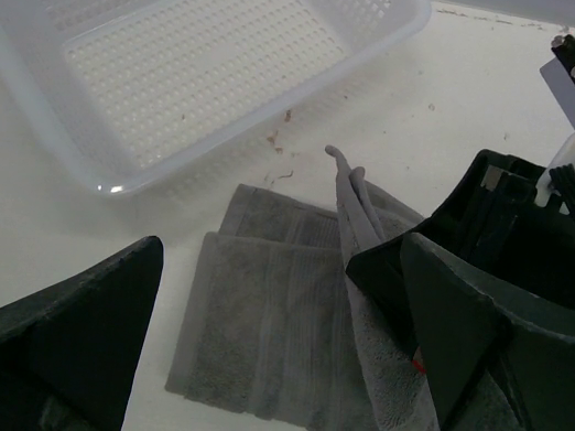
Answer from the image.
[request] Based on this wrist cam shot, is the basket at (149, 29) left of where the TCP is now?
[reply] Yep
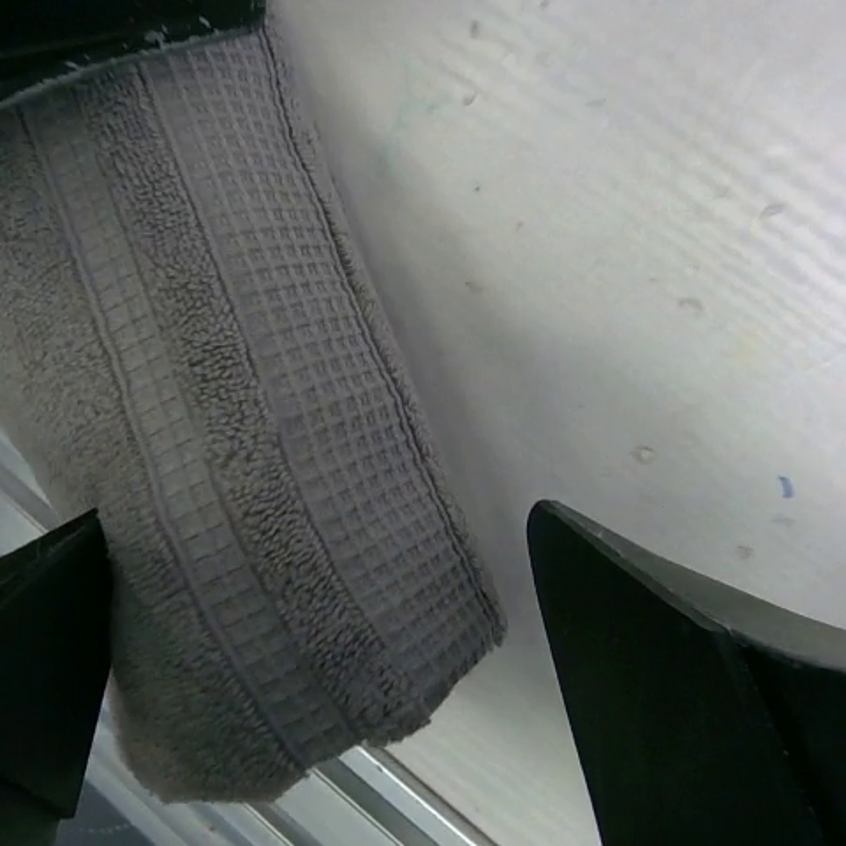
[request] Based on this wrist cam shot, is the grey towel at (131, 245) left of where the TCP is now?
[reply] Yep
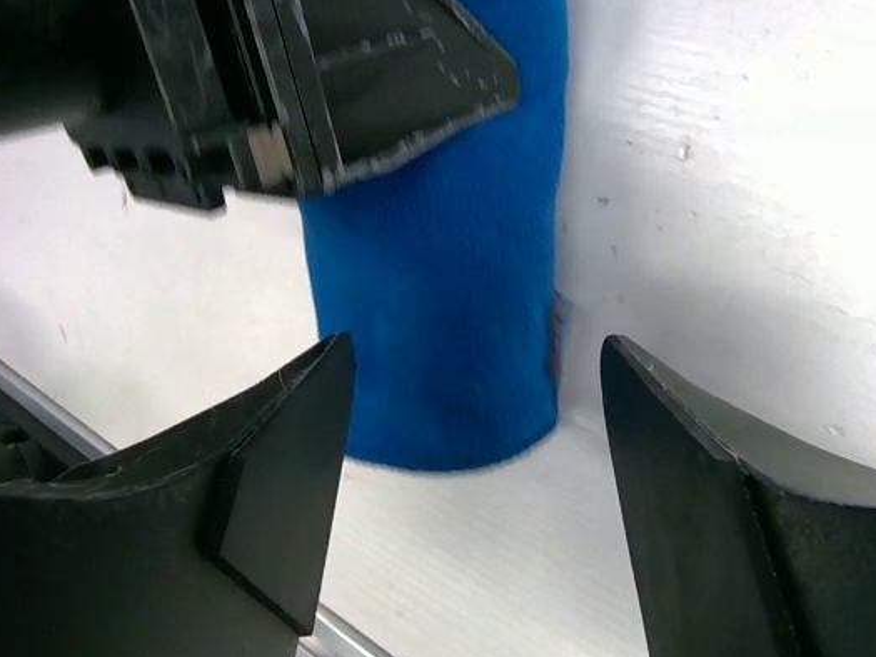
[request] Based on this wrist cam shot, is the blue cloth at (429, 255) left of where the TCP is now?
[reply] Yep
